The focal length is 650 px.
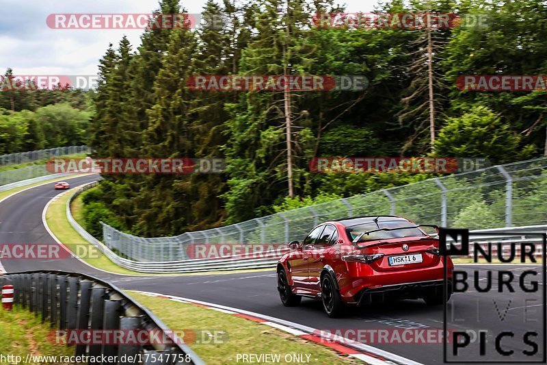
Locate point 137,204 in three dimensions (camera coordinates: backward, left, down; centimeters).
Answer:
(-6012, 1258, 202)

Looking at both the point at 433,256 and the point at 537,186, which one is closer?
the point at 433,256

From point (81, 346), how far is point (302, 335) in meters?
2.84

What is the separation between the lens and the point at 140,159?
209 feet

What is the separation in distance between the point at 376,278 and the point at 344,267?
54 cm

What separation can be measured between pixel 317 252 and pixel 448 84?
117ft

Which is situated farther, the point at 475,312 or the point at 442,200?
the point at 442,200

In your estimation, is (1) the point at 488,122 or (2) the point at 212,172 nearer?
(1) the point at 488,122

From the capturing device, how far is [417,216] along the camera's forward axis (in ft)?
69.3

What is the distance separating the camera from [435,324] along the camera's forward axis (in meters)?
8.61

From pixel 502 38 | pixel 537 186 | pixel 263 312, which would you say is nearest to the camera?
pixel 263 312

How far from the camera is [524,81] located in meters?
38.5

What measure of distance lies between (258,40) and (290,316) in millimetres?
39737

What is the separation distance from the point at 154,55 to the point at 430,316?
6286 cm

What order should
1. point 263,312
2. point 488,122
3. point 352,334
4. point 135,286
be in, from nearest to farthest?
1. point 352,334
2. point 263,312
3. point 135,286
4. point 488,122

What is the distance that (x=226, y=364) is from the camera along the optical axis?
23.2 ft

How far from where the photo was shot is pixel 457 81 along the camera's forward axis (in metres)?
41.5

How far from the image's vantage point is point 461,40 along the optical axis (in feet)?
134

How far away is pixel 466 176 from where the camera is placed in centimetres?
1947

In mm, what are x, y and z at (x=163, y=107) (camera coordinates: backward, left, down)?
(-58750, 9954, -6780)

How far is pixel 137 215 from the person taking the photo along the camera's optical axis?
59.8 meters

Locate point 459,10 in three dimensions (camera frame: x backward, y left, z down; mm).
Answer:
(-45219, -12927, -11907)

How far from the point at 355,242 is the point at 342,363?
3.11m
